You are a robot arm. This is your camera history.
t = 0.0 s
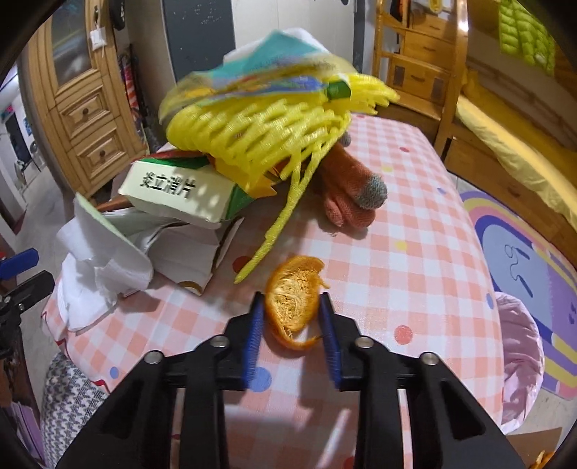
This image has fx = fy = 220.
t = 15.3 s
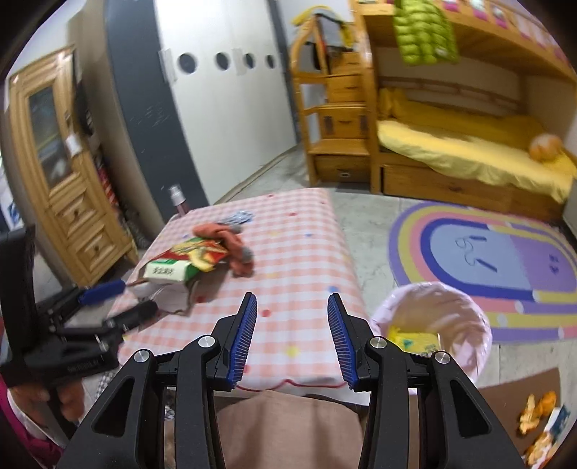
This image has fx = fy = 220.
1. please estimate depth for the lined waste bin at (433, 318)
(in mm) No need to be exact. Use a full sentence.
The estimated depth of the lined waste bin at (433, 318) from the camera is 452 millimetres.
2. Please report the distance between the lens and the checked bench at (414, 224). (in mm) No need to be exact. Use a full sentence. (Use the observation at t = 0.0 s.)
From the lens, the checked bench at (414, 224) is about 171 millimetres away.
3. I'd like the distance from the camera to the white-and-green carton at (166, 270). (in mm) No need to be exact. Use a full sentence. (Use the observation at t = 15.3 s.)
The camera is separated from the white-and-green carton at (166, 270) by 278 millimetres.
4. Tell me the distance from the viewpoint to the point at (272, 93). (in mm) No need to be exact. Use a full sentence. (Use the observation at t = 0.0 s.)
The camera is separated from the point at (272, 93) by 76 millimetres.
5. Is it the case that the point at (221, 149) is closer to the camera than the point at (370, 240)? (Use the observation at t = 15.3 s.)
no
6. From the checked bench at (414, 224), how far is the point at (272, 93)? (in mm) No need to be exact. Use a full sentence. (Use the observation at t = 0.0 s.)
The distance of the checked bench at (414, 224) from the point at (272, 93) is about 156 millimetres.
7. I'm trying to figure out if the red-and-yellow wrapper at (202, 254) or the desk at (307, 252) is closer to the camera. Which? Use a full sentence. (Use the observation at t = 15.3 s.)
When the red-and-yellow wrapper at (202, 254) and the desk at (307, 252) are compared by distance to the camera, the closer is the red-and-yellow wrapper.
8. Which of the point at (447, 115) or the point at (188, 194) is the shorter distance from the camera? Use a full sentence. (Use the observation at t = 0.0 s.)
The nearer to the camera, of the point at (447, 115) and the point at (188, 194), is the point at (188, 194).
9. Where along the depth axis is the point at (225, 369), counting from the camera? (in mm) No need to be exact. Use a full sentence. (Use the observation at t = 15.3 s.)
The point at (225, 369) lies at roughly 65 millimetres from the camera.
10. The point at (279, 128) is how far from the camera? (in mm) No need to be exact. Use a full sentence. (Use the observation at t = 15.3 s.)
Relative to the camera, the point at (279, 128) sits at a depth of 2131 millimetres.
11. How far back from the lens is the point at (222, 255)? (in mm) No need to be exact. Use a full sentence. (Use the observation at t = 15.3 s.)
The point at (222, 255) lies at roughly 338 millimetres from the camera.
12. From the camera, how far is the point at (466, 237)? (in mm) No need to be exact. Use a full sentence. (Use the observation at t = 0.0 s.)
The camera sees the point at (466, 237) at a depth of 163 millimetres.
